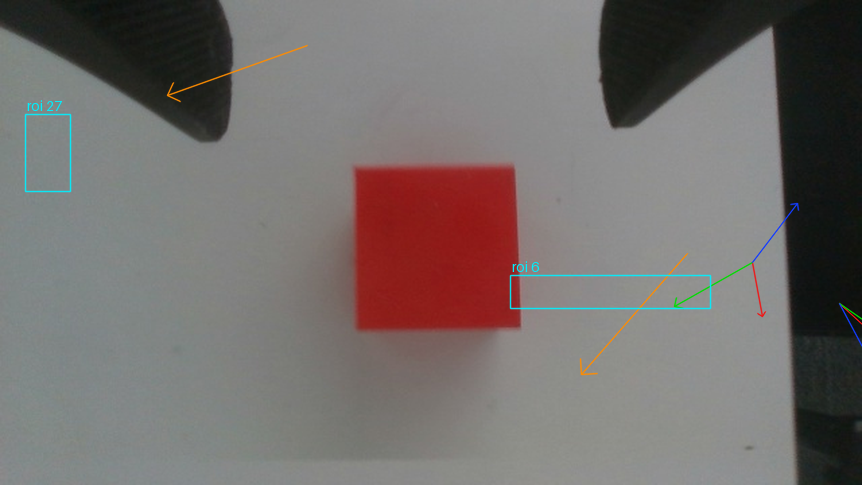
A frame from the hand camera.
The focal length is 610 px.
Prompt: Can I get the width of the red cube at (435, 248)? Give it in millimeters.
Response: 48 millimetres

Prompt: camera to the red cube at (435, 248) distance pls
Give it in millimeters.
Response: 177 millimetres

